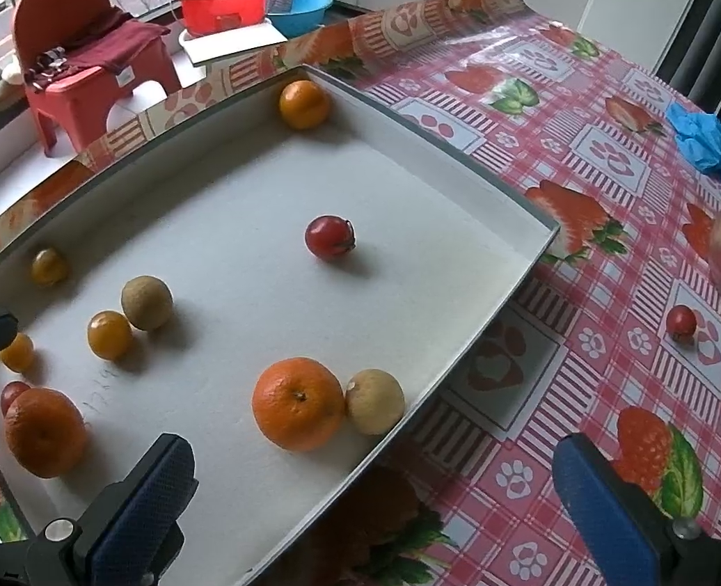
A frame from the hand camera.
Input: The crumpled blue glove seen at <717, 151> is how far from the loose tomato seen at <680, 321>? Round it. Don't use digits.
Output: twenty-nine centimetres
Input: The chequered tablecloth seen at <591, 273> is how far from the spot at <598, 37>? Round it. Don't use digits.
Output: one hundred seventeen centimetres
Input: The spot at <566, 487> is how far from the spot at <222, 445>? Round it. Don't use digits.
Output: fourteen centimetres
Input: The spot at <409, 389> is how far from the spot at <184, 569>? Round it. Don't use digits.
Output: thirteen centimetres
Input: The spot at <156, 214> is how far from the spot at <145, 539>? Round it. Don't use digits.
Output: twenty centimetres
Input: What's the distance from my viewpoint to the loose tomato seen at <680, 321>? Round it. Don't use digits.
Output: twenty-two centimetres
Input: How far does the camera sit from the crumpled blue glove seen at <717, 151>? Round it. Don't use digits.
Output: thirty-four centimetres
